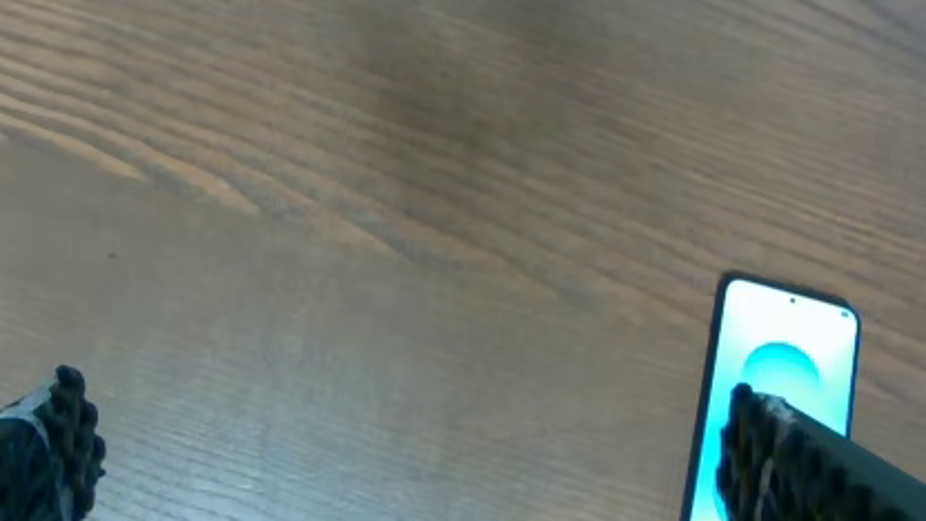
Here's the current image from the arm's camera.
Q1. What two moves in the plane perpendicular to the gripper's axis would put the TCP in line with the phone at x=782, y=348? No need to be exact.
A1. Right by 19 cm, down by 17 cm

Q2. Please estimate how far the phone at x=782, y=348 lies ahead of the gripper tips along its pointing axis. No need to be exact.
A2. 22 cm

